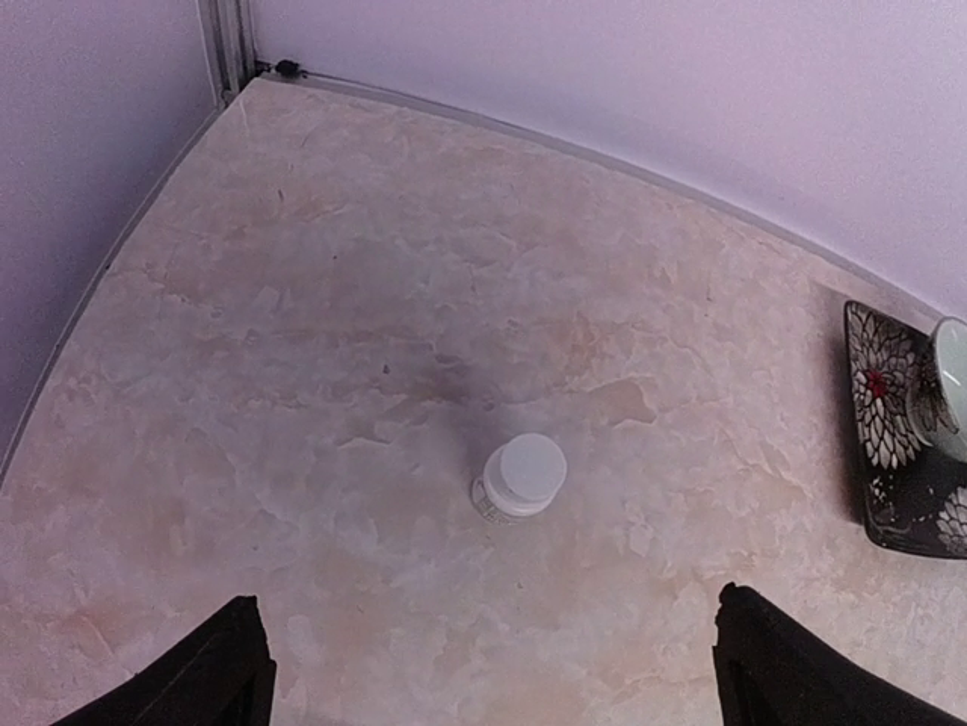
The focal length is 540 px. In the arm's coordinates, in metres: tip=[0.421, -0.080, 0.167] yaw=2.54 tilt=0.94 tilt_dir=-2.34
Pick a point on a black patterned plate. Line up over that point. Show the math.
Black patterned plate: pixel (896, 439)
Going straight down, the gripper lands at: (423, 619)
Error right in the picture ≈ 0.350 m
Error up in the picture ≈ 0.089 m
Picture right, in the arm's axes = (cos(yaw), sin(yaw)) = (cos(2.54), sin(2.54)) = (-0.824, 0.566)
Picture up, in the arm's axes = (-sin(yaw), cos(yaw)) = (-0.566, -0.824)
Move = error right × picture right + error up × picture up = 0.350 × (-0.824, 0.566) + 0.089 × (-0.566, -0.824) = (-0.339, 0.125) m
Goal = tip + move = (0.421, -0.080) + (-0.339, 0.125) = (0.082, 0.045) m
Length of the move = √((-0.339)² + 0.125²) = 0.361 m
Lined up already (within 0.02 m)? 0.361 ≥ 0.02, so no
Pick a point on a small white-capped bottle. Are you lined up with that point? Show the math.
Small white-capped bottle: pixel (520, 474)
Going straight down, the gripper lands at: (423, 619)
Error right in the picture ≈ 0.034 m
Error up in the picture ≈ 0.058 m
Picture right, in the arm's axes = (cos(yaw), sin(yaw)) = (cos(2.54), sin(2.54)) = (-0.824, 0.566)
Picture up, in the arm's axes = (-sin(yaw), cos(yaw)) = (-0.566, -0.824)
Move = error right × picture right + error up × picture up = 0.034 × (-0.824, 0.566) + 0.058 × (-0.566, -0.824) = (-0.061, -0.029) m
Goal = tip + move = (0.421, -0.080) + (-0.061, -0.029) = (0.360, -0.109) m
Length of the move = √((-0.061)² + (-0.029)²) = 0.068 m
Lined up (within 0.02 m)? 0.068 ≥ 0.02, so no
